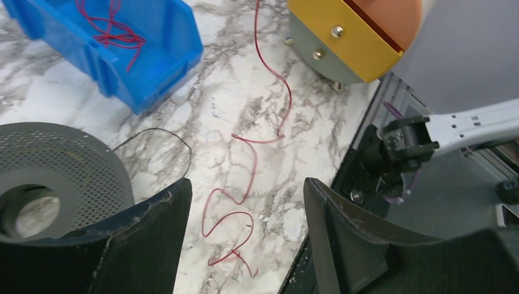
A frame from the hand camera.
Query: A crop window starts centred on the image; to bring it closer to the blue bin seen at [159, 19], should it slide right or left?
Result: left
Query: Which way, left or right, would I slide the gripper in a photo edit to move it toward the perforated grey spool seen at [54, 157]?
Result: left
